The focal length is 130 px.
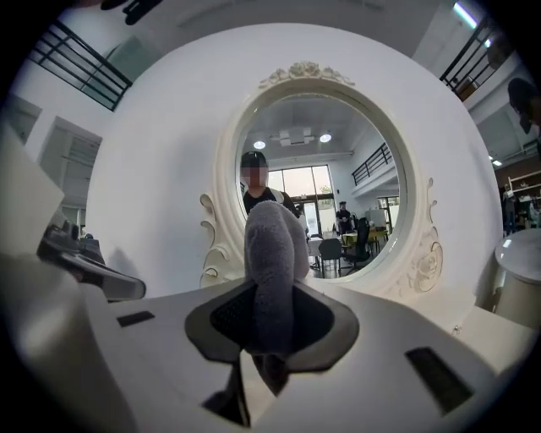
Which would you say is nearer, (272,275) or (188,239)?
(272,275)

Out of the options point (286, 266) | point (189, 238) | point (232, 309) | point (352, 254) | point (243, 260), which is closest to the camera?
point (232, 309)

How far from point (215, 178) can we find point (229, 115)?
247 millimetres

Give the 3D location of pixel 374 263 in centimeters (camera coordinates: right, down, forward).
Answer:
(24.6, 11.8, 25.1)

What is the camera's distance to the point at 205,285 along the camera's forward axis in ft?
0.88

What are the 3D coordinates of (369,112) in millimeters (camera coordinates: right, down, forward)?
(293, -311, 266)

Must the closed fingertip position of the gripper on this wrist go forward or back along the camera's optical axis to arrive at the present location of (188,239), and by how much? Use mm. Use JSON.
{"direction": "forward", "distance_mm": 226}

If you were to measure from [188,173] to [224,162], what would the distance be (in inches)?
6.73

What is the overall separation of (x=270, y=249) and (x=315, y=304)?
0.151 ft

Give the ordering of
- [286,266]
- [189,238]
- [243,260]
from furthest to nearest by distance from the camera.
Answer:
[189,238] > [243,260] > [286,266]

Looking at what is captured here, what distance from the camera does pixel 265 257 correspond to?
0.09m

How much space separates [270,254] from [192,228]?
336 mm

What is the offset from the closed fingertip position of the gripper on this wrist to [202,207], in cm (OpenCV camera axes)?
(-19.1, -7.4, 22.6)

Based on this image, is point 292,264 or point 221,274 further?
point 221,274

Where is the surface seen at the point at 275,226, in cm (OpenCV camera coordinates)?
(0.3, 0.9, 9.5)

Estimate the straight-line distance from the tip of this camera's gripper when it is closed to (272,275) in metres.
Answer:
0.02

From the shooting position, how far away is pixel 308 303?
0.07 meters

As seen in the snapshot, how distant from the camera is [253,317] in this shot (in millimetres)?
82

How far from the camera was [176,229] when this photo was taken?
1.120ft

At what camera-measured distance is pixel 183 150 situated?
14.24 inches

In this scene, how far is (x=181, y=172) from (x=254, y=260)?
0.43m

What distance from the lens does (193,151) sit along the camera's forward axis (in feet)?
1.16

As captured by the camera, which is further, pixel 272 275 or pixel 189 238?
pixel 189 238

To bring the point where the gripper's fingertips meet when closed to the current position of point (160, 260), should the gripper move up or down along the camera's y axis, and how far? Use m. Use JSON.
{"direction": "down", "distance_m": 0.103}

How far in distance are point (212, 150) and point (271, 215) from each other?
0.36m

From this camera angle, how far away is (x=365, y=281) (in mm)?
225

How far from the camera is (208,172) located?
33.8 centimetres
